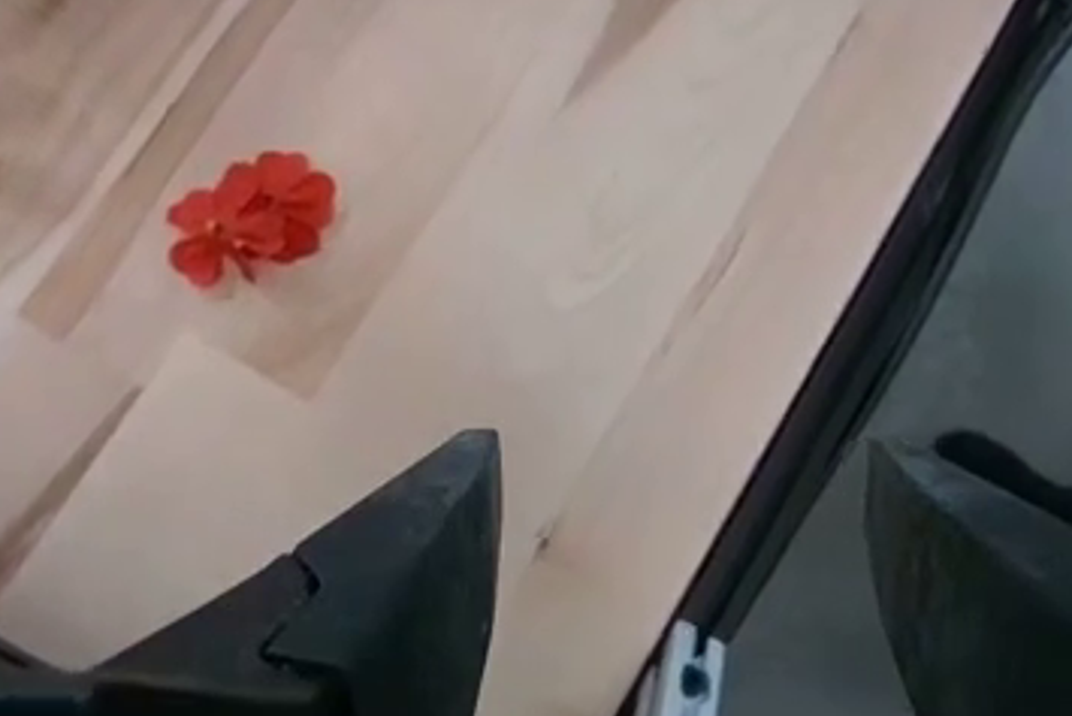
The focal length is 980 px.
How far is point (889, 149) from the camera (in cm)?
36.3
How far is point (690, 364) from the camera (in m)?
0.341
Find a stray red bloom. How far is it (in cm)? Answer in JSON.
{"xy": [255, 219], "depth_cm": 30.4}
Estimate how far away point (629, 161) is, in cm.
34.1
